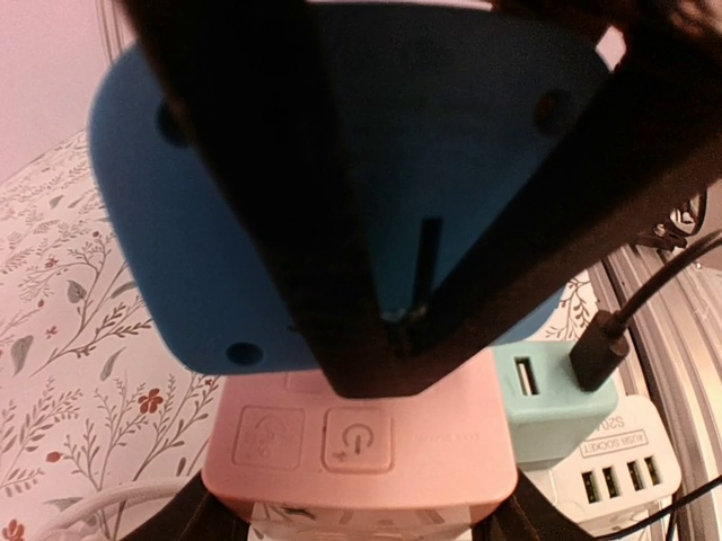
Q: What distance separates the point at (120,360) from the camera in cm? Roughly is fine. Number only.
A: 18
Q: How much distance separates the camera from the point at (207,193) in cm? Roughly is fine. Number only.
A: 4
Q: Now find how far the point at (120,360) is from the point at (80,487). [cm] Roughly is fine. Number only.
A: 8
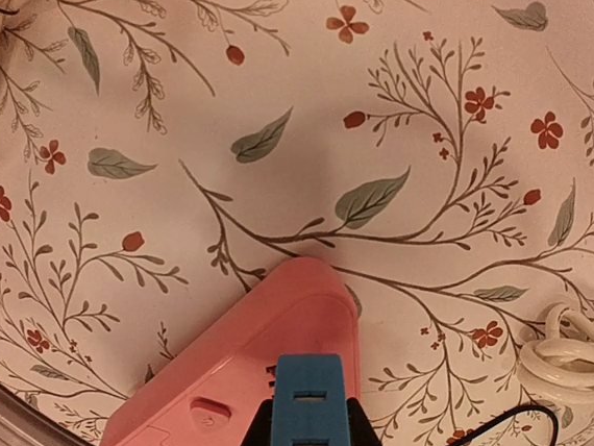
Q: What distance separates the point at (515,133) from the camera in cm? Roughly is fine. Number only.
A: 12
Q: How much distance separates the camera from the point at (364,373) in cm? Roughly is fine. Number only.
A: 15
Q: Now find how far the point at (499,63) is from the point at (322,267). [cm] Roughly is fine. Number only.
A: 11
